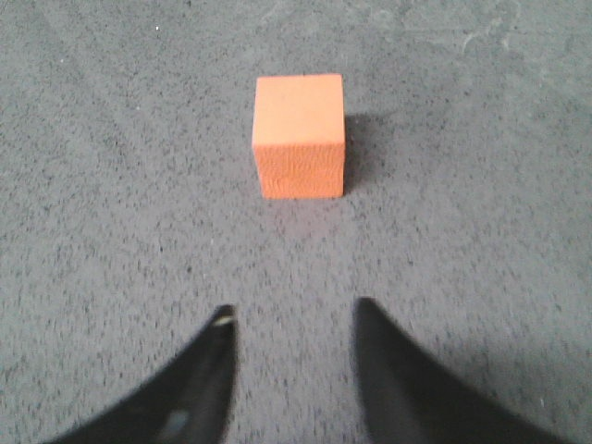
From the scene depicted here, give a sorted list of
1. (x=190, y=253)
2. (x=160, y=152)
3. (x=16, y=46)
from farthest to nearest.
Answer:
(x=16, y=46) > (x=160, y=152) > (x=190, y=253)

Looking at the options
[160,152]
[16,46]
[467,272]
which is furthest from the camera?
[16,46]

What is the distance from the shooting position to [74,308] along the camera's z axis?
300 millimetres

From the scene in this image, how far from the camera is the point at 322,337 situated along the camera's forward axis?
278 millimetres

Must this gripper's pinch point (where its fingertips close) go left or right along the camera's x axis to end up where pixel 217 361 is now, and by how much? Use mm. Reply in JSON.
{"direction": "left", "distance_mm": 17}

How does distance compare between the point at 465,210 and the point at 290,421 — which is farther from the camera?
the point at 465,210

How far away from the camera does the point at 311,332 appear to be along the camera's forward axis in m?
0.280

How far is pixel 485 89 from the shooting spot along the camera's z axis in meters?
0.382

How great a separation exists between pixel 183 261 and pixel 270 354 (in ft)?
0.293

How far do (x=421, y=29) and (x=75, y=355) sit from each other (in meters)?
0.392

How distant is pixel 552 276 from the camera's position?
28.9 cm

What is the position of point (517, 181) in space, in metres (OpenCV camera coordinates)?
(0.161, -0.021, 0.329)

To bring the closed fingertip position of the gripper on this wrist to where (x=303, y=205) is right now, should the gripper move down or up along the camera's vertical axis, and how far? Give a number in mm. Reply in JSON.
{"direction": "up", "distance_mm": 36}

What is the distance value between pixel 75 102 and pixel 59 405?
0.259 meters

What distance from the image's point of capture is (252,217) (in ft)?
1.077

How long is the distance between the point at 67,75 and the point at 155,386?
42.8cm

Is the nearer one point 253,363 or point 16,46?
point 253,363

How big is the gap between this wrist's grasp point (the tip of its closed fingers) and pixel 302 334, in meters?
0.168

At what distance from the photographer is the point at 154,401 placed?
72 millimetres

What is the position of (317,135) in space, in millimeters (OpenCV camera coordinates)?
(16, -48, 288)

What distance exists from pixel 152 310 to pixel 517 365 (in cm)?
22.2

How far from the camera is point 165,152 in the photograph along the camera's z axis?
36.8 centimetres

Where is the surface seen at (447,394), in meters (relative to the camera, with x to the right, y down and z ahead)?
(0.024, 0.029, 0.073)

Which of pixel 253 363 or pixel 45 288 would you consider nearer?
pixel 253 363

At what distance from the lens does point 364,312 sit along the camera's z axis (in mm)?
108

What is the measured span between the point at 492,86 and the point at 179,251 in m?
0.286

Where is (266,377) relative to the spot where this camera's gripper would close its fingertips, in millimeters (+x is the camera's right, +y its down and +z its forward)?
(-18, 65, 151)
